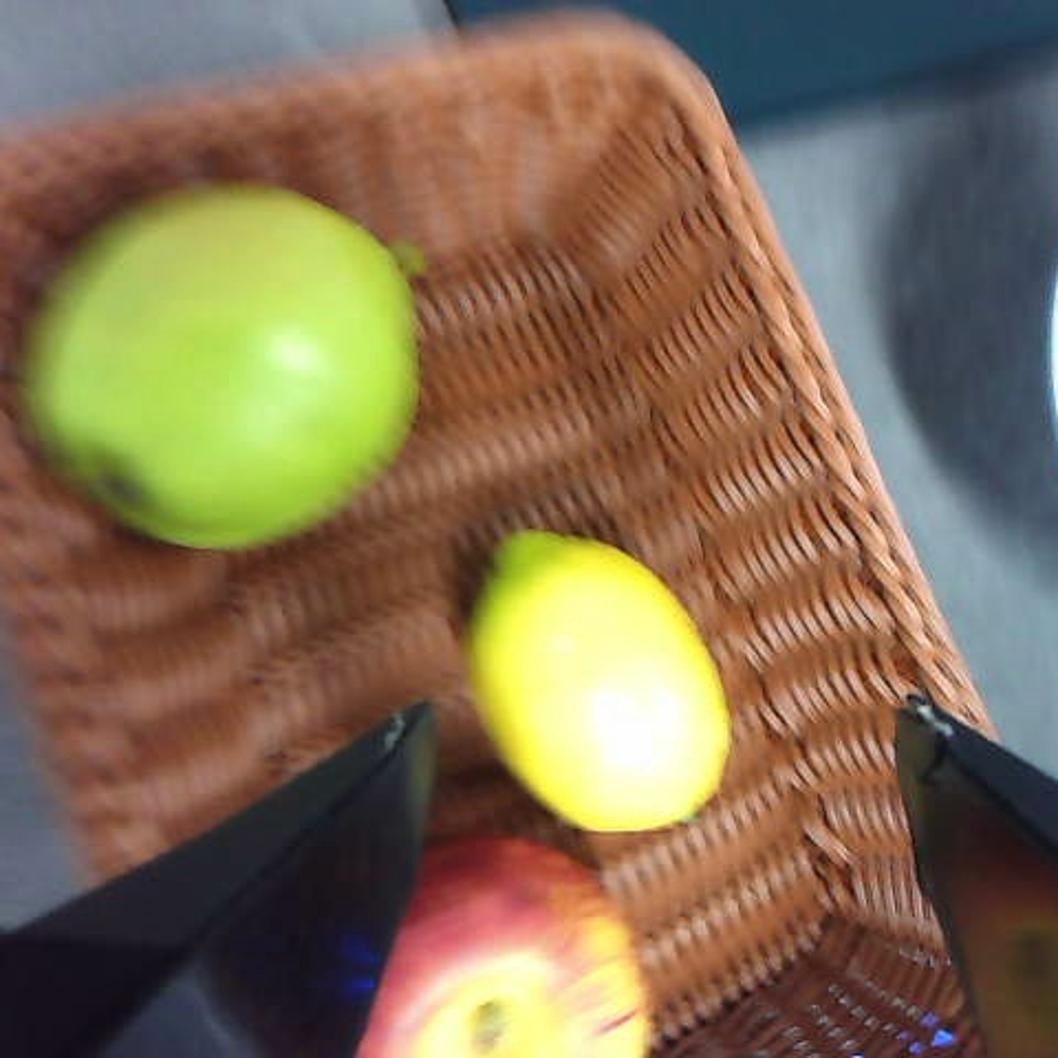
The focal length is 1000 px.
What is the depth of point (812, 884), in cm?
30.2
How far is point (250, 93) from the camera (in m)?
0.24
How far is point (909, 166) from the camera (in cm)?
36.4
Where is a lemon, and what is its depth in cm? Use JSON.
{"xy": [598, 682], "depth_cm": 23.3}
